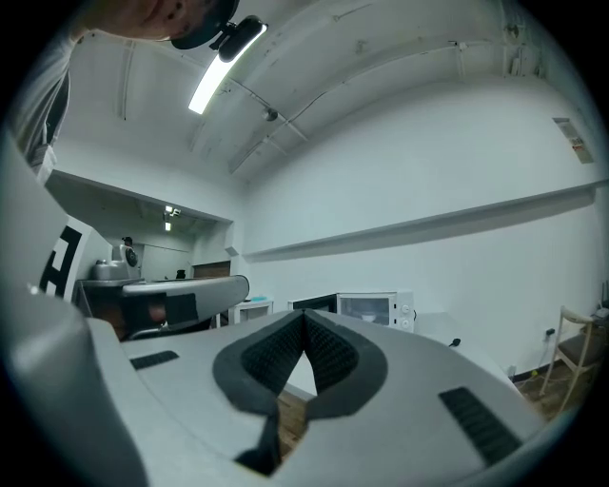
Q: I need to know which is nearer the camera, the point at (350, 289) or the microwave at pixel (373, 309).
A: microwave at pixel (373, 309)
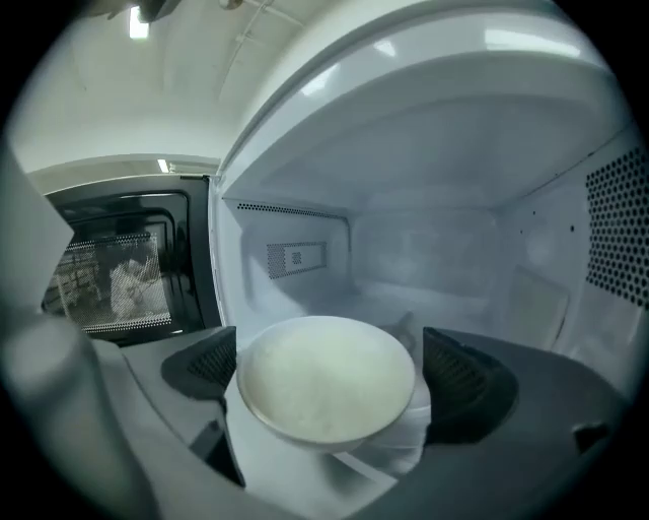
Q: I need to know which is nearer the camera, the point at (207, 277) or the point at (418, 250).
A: point at (207, 277)
